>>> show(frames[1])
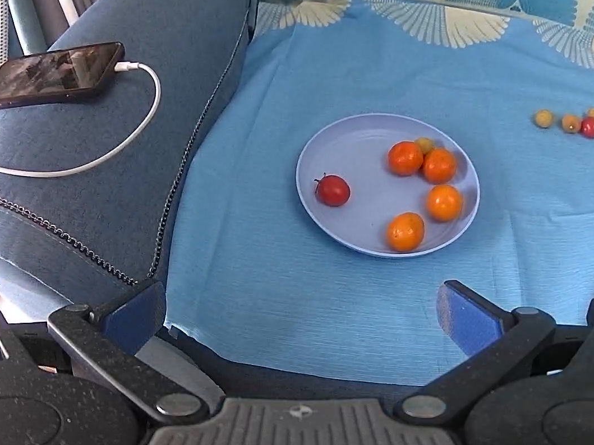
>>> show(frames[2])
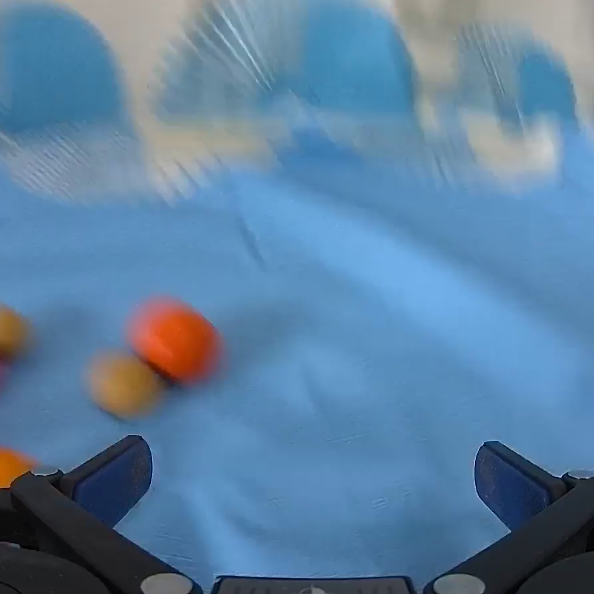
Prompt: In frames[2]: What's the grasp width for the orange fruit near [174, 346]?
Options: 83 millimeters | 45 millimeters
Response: 45 millimeters

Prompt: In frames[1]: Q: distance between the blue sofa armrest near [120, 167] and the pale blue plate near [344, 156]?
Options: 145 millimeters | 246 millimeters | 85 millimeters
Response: 246 millimeters

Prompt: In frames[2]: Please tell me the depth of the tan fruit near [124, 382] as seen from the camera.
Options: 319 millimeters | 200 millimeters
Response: 200 millimeters

